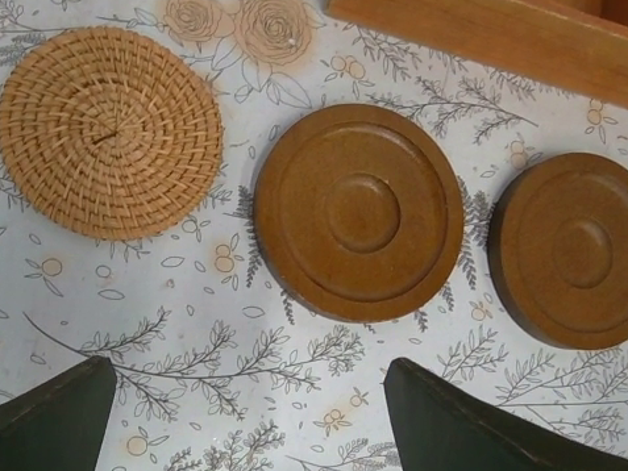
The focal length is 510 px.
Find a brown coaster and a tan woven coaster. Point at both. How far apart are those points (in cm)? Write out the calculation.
Brown coaster: pixel (358, 207), depth: about 25.6 cm
Tan woven coaster: pixel (109, 130), depth: about 23.2 cm
Offset in the image plane: about 12.2 cm
Depth offset = 25.6 - 23.2 = 2.4 cm
Distance = sqrt(offset in the image plane^2 + depth offset^2) = sqrt(12.2^2 + 2.4^2) = 12.4 cm
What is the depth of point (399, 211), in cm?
25.9
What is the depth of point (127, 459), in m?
0.231
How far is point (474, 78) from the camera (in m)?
0.281
